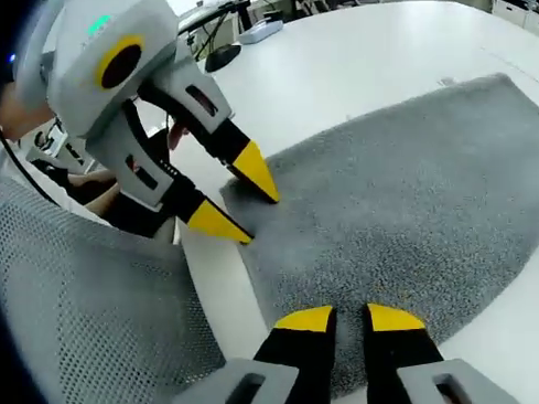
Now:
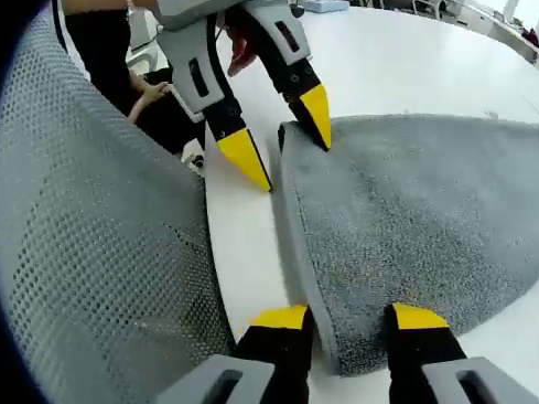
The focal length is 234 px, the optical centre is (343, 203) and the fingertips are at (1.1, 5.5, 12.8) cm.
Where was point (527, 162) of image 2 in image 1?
[497, 120]
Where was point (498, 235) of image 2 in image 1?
[472, 218]
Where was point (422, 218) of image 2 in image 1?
[368, 235]
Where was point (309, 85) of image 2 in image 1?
[238, 148]
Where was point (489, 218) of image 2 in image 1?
[462, 201]
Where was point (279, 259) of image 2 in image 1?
[257, 307]
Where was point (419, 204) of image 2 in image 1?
[366, 221]
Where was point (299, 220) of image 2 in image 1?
[258, 275]
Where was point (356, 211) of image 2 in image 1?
[304, 249]
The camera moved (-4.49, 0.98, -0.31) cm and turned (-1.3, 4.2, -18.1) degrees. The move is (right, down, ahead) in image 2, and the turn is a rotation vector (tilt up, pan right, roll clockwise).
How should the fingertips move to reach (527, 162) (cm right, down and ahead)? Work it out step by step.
Match in image 1: (497, 120)
Lens distortion: too large to triangulate
Depth by eye ≈ 20.3 cm
Right of the camera ≈ 21.1 cm
Down from the camera ≈ -4.6 cm
Offset = (right, down, depth) − fingertips = (21.1, -4.6, 20.3) − (1.1, 5.5, 12.8) = (20.0, -10.1, 7.5) cm
Would the fingertips close on that exact spot? no
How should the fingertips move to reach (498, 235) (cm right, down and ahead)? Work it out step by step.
Match in image 1: (472, 218)
Lens distortion: too large to triangulate
Depth by eye ≈ 14.7 cm
Right of the camera ≈ 11.8 cm
Down from the camera ≈ 2.5 cm
Offset = (right, down, depth) − fingertips = (11.8, 2.5, 14.7) − (1.1, 5.5, 12.8) = (10.7, -3.0, 1.9) cm
Would the fingertips close on that exact spot? no
